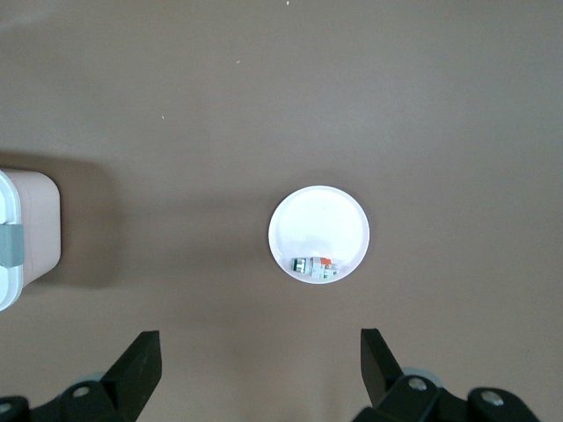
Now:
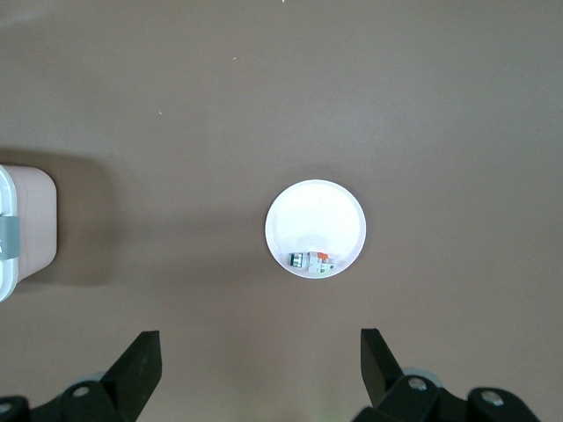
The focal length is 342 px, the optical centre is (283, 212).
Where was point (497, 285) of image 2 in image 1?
[500, 290]
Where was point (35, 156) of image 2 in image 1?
[38, 159]
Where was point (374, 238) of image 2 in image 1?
[377, 244]
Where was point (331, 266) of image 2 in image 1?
[334, 272]
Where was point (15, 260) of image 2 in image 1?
[20, 267]
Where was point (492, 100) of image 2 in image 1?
[499, 105]
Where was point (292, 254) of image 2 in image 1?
[295, 259]
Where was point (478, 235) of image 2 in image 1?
[481, 241]
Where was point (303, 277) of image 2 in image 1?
[306, 282]
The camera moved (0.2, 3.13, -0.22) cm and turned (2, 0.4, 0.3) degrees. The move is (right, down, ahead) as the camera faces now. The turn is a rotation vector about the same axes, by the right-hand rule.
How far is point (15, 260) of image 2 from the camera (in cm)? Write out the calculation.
In image 1: (20, 267)
Lens distortion: small
Corrected for the turn = (20, 267) rotated by (-2, -0.4, -0.3) degrees = (15, 281)
Parallax in y = 281 - 260 = 21 px
Pixels from centre = 281 - 212 = 69 px
Depth = (focal length * move down - pixels from centre * move ahead) / parallax = (342 * 3.13 - 69 * (-0.22)) / 21 = (1070.46 - (-15.18)) / 21 = 1085.64 / 21 = 51.7 cm
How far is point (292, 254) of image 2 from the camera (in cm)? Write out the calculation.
In image 1: (295, 259)
Lens distortion: small
Corrected for the turn = (295, 259) rotated by (-2, -0.4, -0.3) degrees = (293, 271)
Parallax in y = 271 - 254 = 17 px
Pixels from centre = 271 - 212 = 59 px
Depth = (focal length * move down - pixels from centre * move ahead) / parallax = (342 * 3.13 - 59 * (-0.22)) / 17 = (1070.46 - (-12.98)) / 17 = 1083.44 / 17 = 63.7 cm
